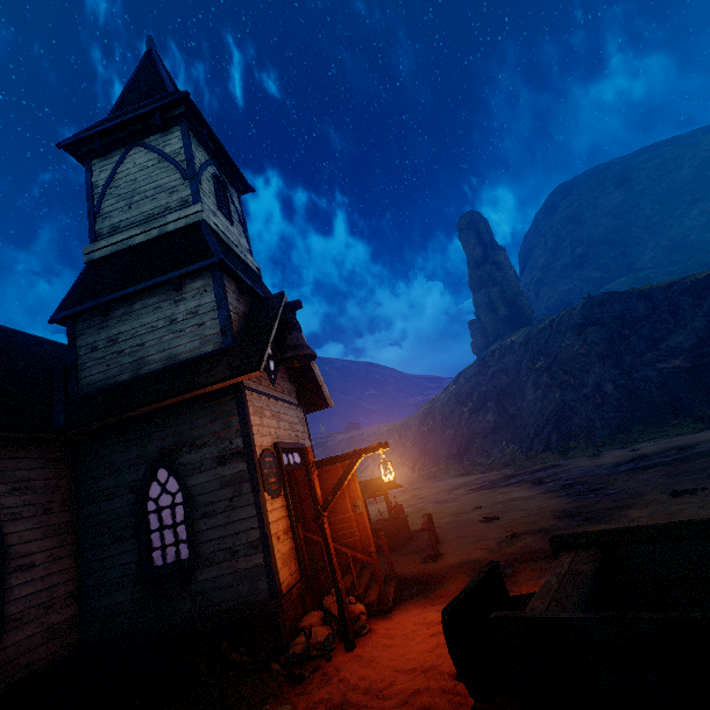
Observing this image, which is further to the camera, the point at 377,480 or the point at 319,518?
the point at 377,480

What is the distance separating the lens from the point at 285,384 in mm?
10815

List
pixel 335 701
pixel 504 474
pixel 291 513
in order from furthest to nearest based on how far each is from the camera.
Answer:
pixel 504 474
pixel 291 513
pixel 335 701

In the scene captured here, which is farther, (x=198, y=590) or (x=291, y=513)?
(x=291, y=513)

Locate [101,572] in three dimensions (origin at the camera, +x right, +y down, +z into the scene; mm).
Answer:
(-4964, 4263, 7371)

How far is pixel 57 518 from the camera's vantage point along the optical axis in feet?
24.2

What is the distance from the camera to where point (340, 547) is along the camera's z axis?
773 centimetres

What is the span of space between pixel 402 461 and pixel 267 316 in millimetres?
42075

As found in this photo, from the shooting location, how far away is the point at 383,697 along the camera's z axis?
184 inches

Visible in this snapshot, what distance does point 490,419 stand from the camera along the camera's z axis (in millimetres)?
40496

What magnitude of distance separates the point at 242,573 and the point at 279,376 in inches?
199

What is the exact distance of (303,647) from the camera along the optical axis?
6.24m

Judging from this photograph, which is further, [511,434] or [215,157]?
[511,434]

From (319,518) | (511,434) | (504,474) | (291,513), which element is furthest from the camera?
(511,434)

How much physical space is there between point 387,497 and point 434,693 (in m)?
8.91

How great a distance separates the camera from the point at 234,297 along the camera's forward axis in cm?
916

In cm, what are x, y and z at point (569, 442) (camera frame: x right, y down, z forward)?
(1564, 641, 2691)

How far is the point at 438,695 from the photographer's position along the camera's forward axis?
4.41 meters

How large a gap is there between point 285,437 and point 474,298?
63.4 m

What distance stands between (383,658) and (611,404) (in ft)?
91.4

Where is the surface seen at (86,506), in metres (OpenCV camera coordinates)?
(-5.55, 3.15, 7.78)

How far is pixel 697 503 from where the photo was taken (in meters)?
8.33

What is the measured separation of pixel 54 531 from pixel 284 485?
4.39 metres
